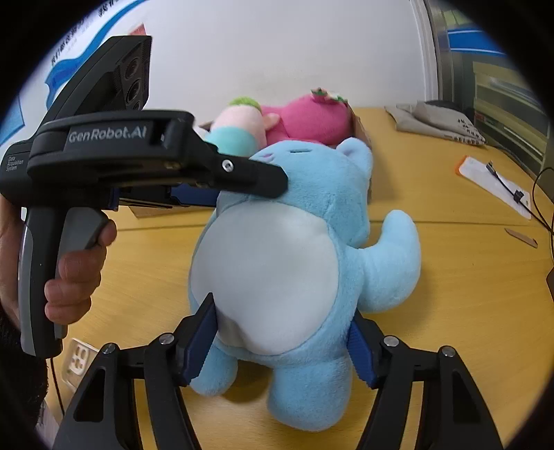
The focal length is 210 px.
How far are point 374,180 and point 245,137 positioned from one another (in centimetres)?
20.8

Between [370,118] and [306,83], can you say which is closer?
[370,118]

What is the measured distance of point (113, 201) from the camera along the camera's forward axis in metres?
0.12

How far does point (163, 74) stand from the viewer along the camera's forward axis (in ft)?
2.41

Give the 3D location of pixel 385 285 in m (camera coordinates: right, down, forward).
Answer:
(0.062, 0.027, 0.109)

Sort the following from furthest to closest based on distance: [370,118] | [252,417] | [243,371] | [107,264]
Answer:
[370,118] > [107,264] > [243,371] > [252,417]

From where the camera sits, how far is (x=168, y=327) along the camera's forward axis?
0.605 ft

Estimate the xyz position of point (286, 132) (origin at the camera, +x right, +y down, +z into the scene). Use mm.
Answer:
(15, -199, 360)

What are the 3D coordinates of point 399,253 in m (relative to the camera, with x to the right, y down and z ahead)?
(0.074, 0.009, 0.115)

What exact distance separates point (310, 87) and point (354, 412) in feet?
3.32

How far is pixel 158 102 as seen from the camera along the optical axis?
33.78 inches

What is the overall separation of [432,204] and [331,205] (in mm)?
223

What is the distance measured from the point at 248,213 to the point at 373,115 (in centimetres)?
75.6

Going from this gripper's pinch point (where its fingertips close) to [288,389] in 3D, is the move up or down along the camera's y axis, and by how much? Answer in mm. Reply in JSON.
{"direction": "down", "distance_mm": 42}

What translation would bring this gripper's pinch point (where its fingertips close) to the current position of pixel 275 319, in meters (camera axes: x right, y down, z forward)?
(-0.002, 0.000, -0.037)

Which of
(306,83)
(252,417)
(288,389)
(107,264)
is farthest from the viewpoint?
(306,83)

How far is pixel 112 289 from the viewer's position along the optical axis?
0.24 metres

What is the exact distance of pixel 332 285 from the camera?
0.09 metres

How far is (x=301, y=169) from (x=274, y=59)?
36.06 inches

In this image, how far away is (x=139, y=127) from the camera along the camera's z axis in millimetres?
53

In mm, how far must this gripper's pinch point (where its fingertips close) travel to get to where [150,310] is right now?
173

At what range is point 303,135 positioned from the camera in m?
0.34

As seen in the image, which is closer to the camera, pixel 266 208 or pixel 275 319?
pixel 275 319

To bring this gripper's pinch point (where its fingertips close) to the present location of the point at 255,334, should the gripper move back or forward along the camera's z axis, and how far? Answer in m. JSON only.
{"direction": "back", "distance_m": 0.035}

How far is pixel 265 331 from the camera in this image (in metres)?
0.09

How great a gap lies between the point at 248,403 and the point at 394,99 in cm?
107.3

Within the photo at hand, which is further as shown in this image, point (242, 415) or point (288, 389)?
point (242, 415)
